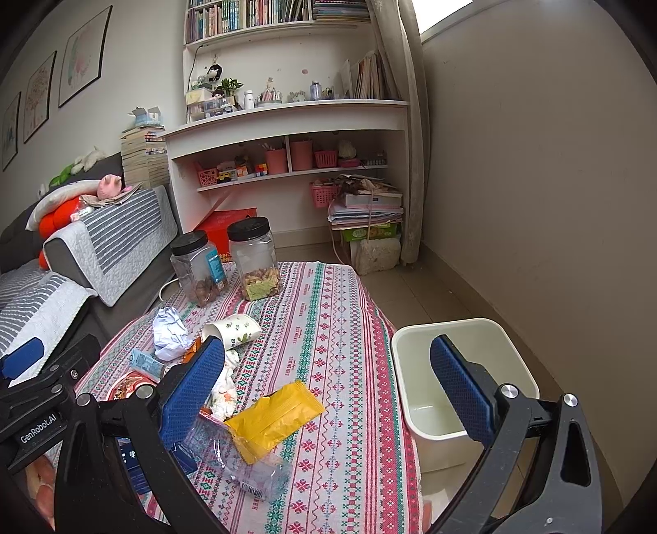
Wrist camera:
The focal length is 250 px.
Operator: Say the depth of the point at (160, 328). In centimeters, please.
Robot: Roughly 37.5 cm from the viewpoint.
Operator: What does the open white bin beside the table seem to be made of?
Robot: It seems to be made of plastic.
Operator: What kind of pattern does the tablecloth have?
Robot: Colorful stripes with small geometric motifs
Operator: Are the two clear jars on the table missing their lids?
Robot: No, both jars have black lids on them.
